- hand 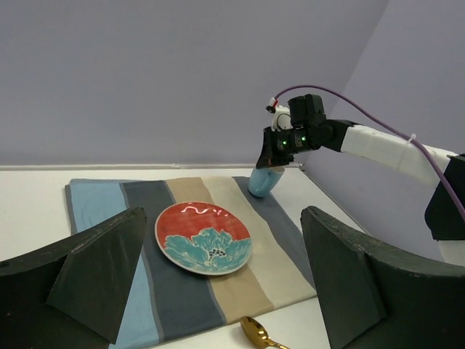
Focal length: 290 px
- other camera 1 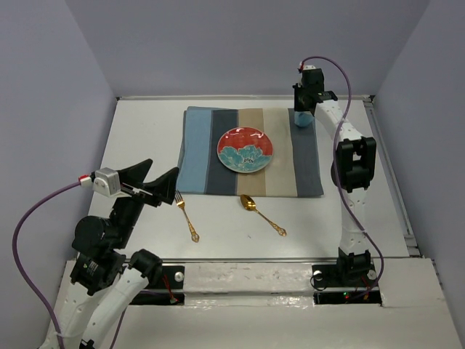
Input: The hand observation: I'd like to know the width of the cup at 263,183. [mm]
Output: 84 mm
